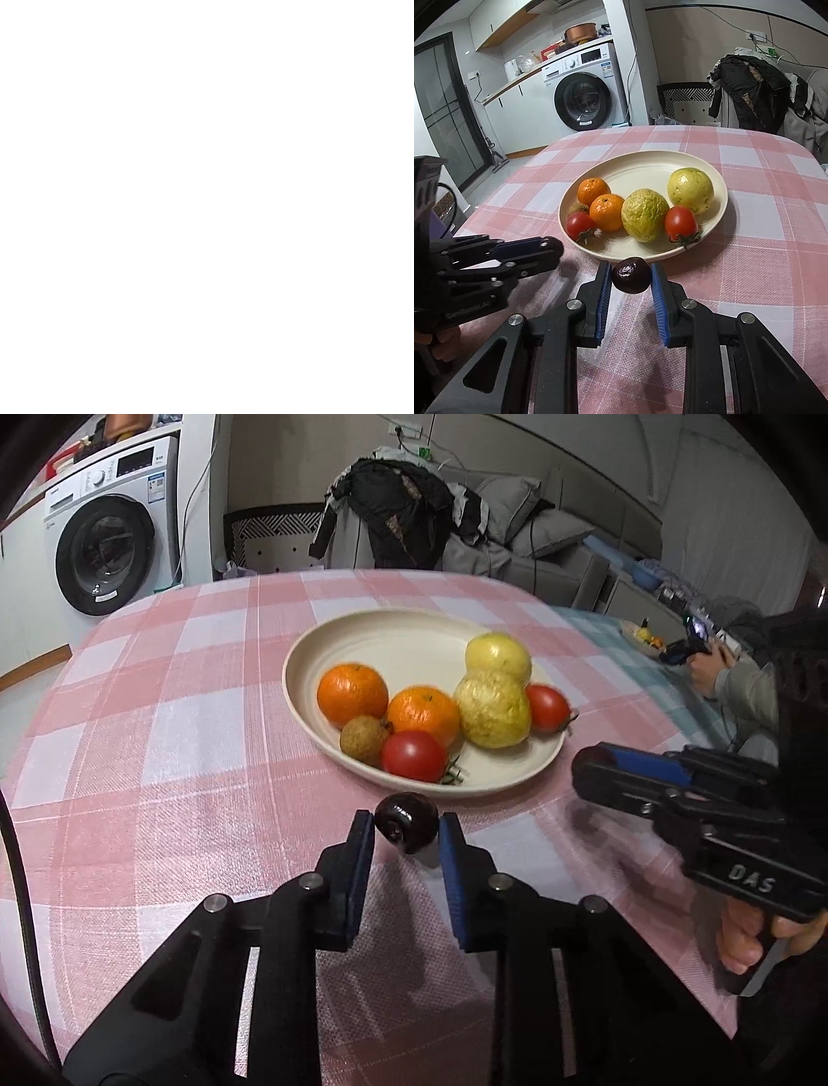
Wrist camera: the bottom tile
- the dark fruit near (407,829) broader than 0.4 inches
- yep
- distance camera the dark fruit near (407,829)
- 4.7 inches
